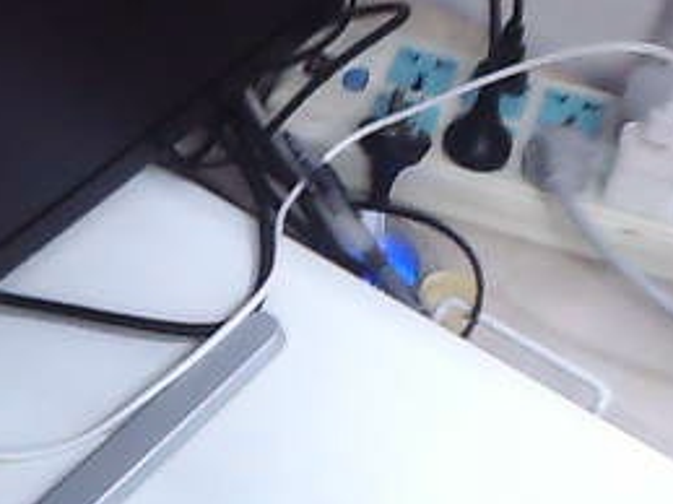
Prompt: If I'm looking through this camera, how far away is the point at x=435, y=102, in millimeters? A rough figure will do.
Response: ~604 mm

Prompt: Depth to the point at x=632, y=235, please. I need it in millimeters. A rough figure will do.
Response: ~599 mm

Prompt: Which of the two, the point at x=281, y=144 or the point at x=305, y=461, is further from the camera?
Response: the point at x=281, y=144

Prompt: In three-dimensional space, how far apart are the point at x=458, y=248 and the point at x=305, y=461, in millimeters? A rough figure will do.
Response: ~179 mm

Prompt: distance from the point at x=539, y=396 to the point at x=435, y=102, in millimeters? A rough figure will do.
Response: ~182 mm

